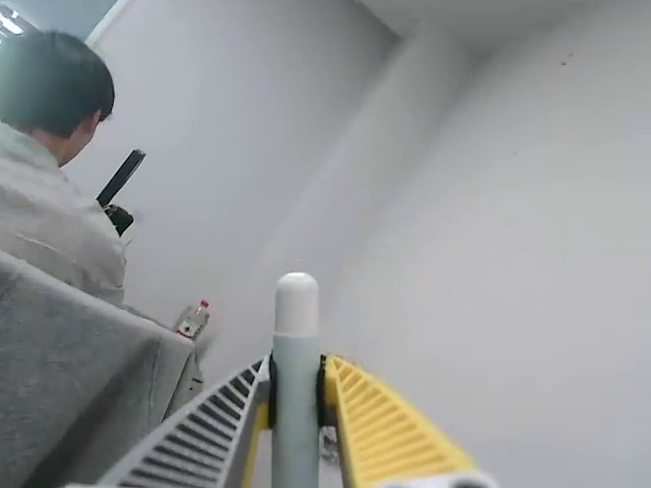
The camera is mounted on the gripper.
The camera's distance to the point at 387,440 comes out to 8.7 cm.
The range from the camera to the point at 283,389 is 12.5 cm.
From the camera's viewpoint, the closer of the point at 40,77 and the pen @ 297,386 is the pen @ 297,386.
